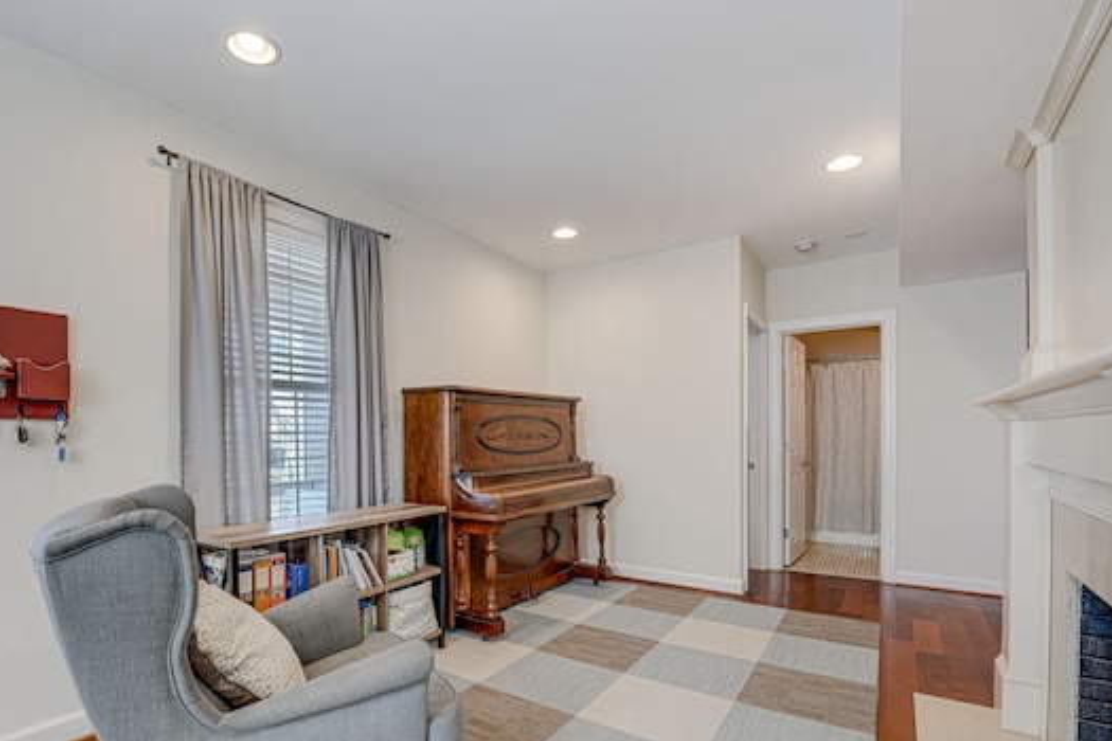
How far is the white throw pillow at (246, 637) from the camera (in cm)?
137.8
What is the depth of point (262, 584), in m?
2.414
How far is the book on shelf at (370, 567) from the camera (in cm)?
285.7
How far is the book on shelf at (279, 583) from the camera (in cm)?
246.9
